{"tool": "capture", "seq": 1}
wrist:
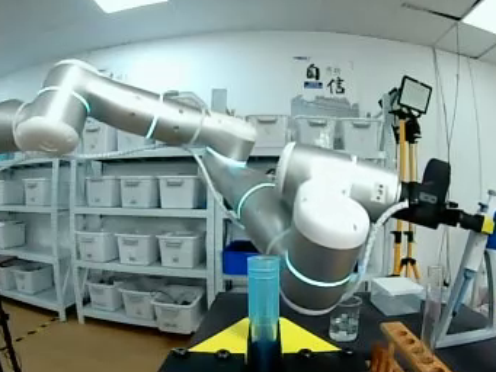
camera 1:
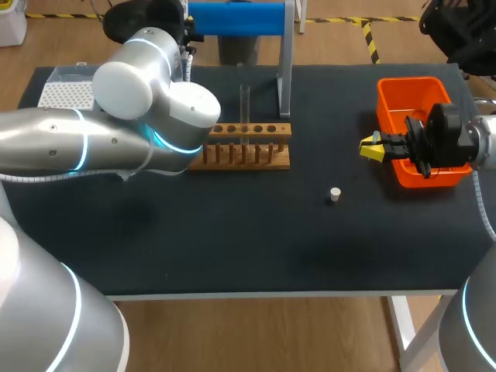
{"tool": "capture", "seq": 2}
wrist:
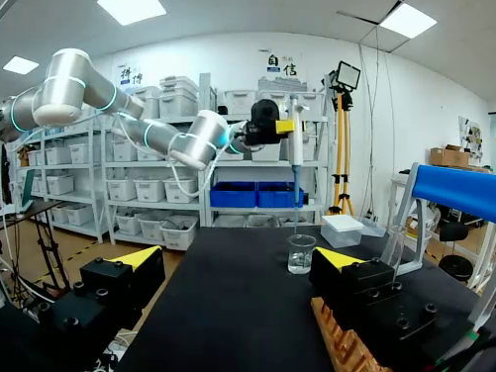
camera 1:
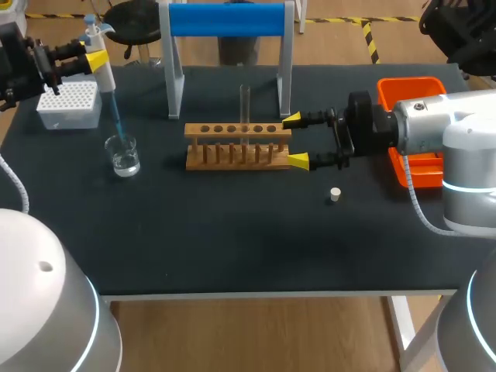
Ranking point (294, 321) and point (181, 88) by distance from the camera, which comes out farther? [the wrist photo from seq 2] point (181, 88)
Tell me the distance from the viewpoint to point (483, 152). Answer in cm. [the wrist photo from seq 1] about 240 cm
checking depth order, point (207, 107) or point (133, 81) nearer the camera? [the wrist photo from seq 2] point (207, 107)
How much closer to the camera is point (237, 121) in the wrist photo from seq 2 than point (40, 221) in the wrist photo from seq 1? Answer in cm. 66 cm
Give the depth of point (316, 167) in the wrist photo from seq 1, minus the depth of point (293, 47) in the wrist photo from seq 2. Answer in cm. -173 cm
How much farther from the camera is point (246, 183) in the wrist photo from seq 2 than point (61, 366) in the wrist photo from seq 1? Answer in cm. 97 cm
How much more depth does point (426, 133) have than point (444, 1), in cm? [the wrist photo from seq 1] about 72 cm
